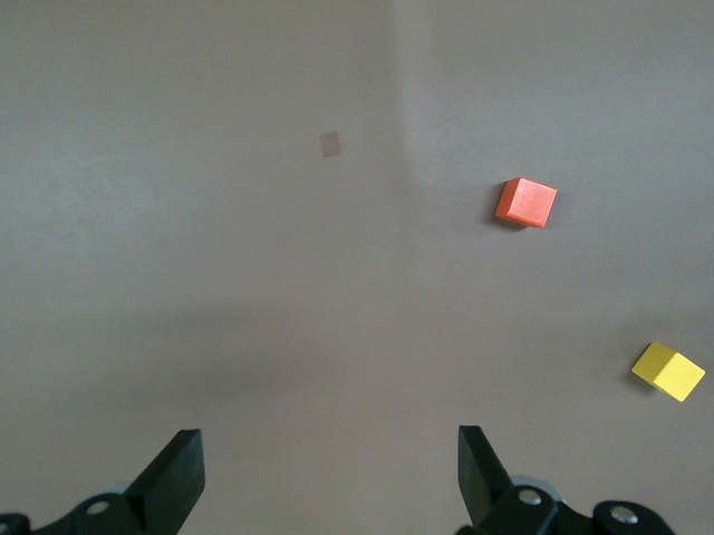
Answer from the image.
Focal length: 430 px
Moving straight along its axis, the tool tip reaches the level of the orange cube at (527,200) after 0.37 meters.
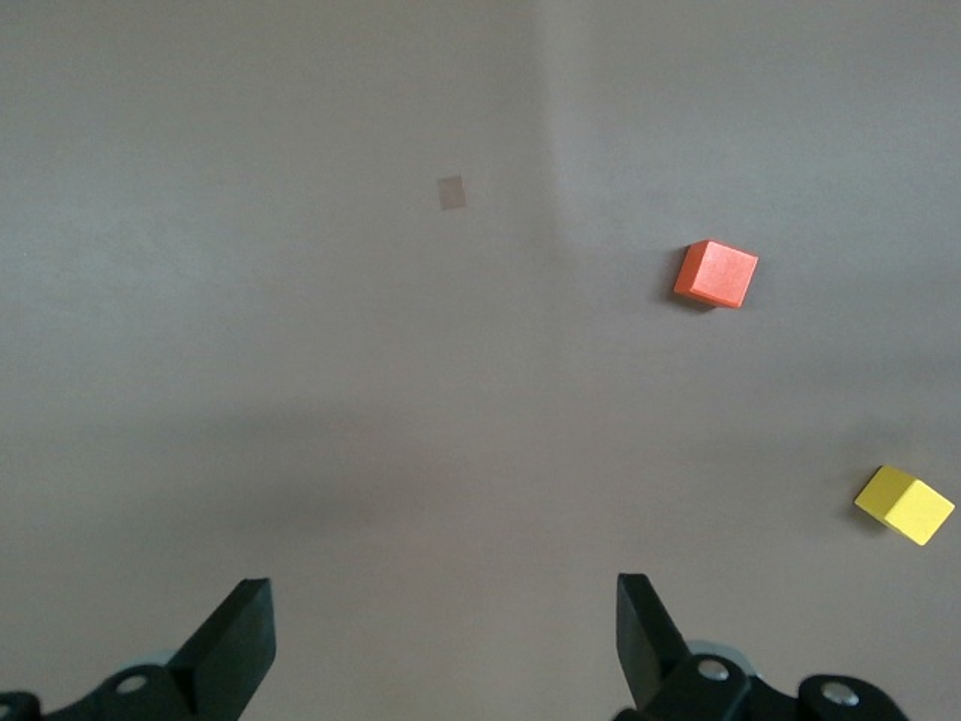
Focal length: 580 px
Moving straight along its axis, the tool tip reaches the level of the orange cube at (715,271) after 0.36 meters.
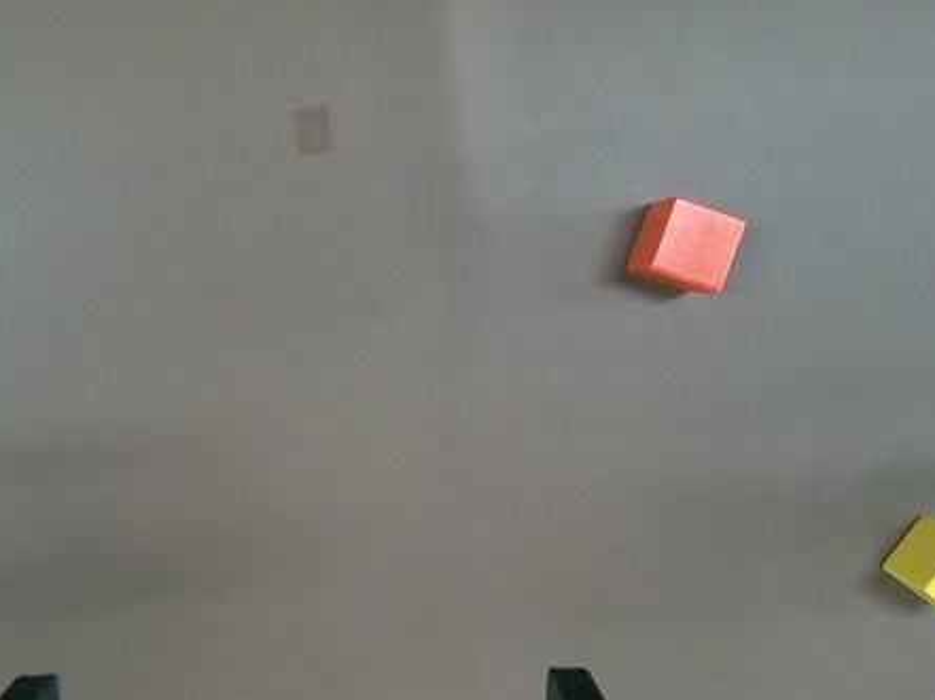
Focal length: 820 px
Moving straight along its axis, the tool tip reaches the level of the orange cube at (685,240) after 0.36 meters.
